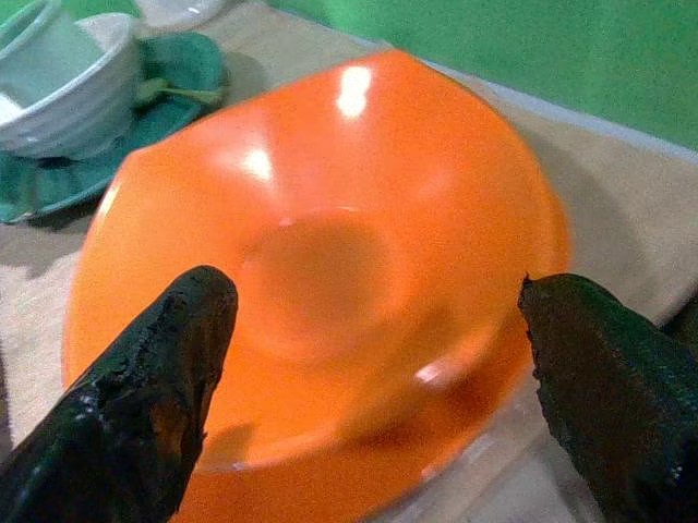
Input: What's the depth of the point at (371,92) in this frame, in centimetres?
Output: Seen from the camera, the point at (371,92) lies at a depth of 19.7 centimetres.
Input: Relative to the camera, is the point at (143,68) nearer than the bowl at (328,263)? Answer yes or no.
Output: no
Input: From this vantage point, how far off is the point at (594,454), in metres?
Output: The z-distance from the camera to the point at (594,454) is 0.072 metres.
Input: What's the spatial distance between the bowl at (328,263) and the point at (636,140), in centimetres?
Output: The direct distance between the bowl at (328,263) and the point at (636,140) works out to 14.9 centimetres.
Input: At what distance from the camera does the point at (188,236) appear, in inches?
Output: The point at (188,236) lies at roughly 8.2 inches from the camera.
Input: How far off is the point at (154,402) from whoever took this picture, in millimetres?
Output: Seen from the camera, the point at (154,402) lies at a depth of 61 millimetres.
